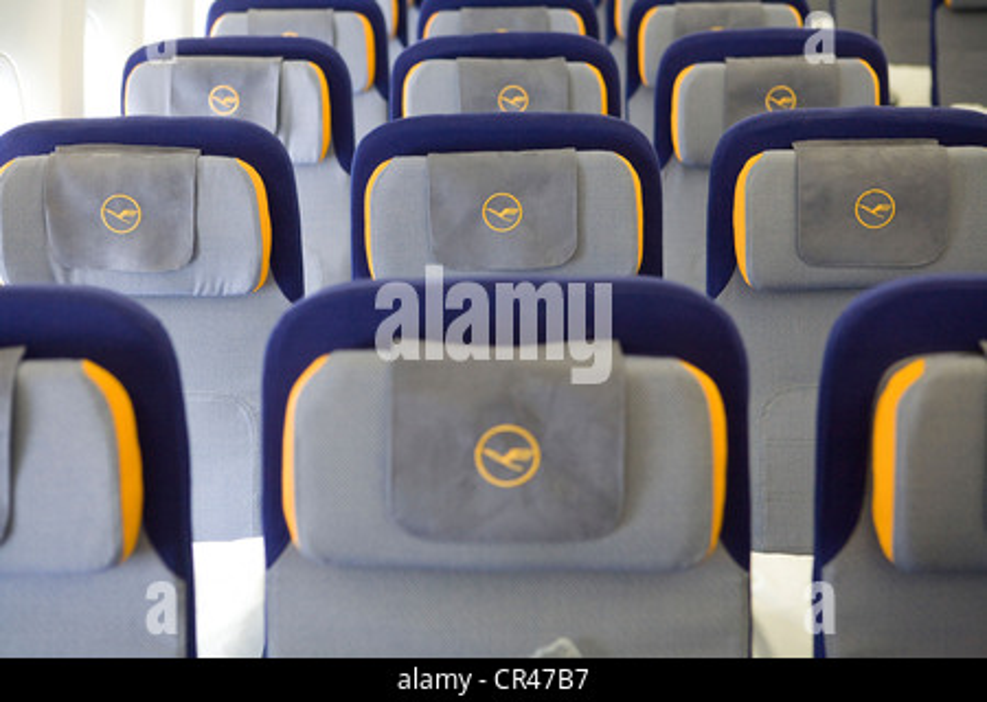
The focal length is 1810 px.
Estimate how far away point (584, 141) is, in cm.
254.8
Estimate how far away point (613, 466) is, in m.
1.754
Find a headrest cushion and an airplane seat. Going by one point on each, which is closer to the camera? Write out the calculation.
Headrest cushion: at (240, 97), depth ≈ 339.1 cm
Airplane seat: at (505, 477), depth ≈ 176.1 cm
Comparison: 176.1 < 339.1
Answer: airplane seat
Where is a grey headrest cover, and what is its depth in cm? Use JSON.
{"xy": [503, 209], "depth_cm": 251.1}
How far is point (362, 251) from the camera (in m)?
2.536
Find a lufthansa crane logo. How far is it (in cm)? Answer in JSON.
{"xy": [507, 455], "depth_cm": 175.7}
